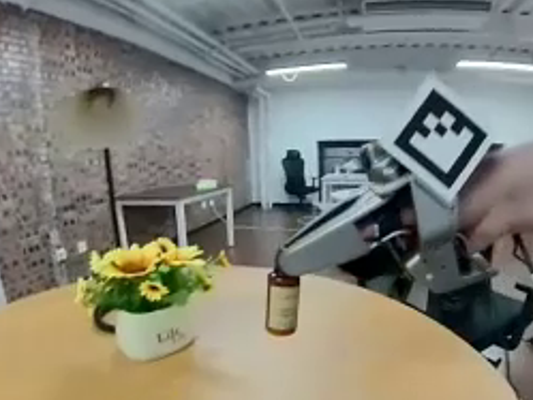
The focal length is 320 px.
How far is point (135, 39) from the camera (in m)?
3.091
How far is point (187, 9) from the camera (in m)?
3.445
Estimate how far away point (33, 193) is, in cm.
223.4
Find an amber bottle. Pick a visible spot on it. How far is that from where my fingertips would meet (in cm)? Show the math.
Where the fingertips would meet: at (259, 396), depth ~ 11.0 cm
Amber bottle: at (283, 302), depth ~ 26.5 cm
Forward = object depth - fingertip depth = 26.5 - 11.0 = 15.5 cm
Right of the fingertips ~ 3.0 cm
Down from the fingertips ~ -0.8 cm
Total distance = sqrt(forward**2 + right**2 + down**2) = sqrt(15.5**2 + 3.0**2 + (-0.8)**2) = 15.8 cm
